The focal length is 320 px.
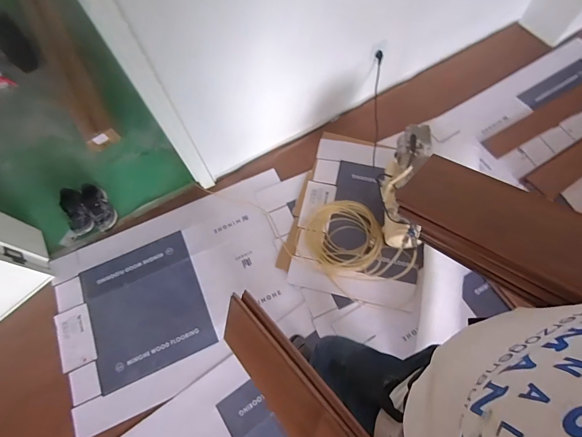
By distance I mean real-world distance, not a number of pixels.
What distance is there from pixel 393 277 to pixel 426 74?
4.480ft

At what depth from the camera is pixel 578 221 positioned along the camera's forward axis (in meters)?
0.445

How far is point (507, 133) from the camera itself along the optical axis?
1.921m

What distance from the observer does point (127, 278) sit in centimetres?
163.9

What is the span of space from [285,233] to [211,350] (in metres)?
0.643

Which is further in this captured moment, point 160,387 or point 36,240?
point 36,240

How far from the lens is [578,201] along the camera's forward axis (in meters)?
1.772

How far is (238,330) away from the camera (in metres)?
0.683

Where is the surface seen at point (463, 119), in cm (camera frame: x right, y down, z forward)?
(102.2, -58.8, 192.4)

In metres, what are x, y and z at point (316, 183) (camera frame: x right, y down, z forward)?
(0.139, -0.190, 1.764)

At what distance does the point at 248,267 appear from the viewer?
160.2 centimetres

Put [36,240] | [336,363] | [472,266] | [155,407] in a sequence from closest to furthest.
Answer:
[472,266] < [336,363] < [155,407] < [36,240]

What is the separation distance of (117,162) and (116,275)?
714 mm

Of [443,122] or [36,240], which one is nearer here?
[36,240]

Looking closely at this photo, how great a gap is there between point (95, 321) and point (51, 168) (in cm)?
118.2

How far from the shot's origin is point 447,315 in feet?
4.757

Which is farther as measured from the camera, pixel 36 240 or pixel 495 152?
pixel 495 152

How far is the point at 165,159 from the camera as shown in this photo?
173.3cm

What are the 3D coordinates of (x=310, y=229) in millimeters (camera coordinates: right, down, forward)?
(99, 54, 1654)

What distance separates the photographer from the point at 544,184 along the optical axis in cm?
174.0

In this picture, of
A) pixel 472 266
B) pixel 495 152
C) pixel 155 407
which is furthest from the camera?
pixel 495 152

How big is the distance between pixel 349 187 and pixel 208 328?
1.013 m

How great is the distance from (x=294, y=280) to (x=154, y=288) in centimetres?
69.1
